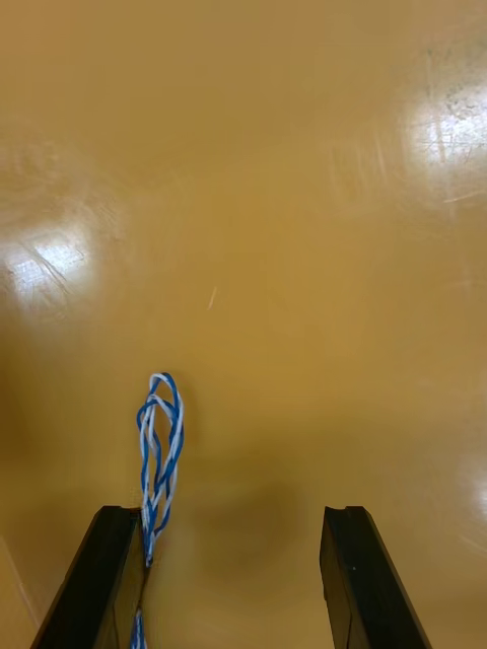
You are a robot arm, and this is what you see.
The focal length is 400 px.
Judge whether the spot at (63,384) lies more than 5.7 centimetres away from the camera. Write 1 for yes and 0 for no. Answer: 1
Judge whether the spot at (339,461) lies more than 23 centimetres away from the camera. Write 1 for yes and 0 for no. Answer: 0
Judge whether the spot at (462,531) lies more than 8 centimetres away from the camera. Write 1 for yes and 0 for no. Answer: 1
Judge whether the spot at (195,563) lies more than 7.4 centimetres away from the camera. Write 1 for yes and 0 for no. Answer: 1
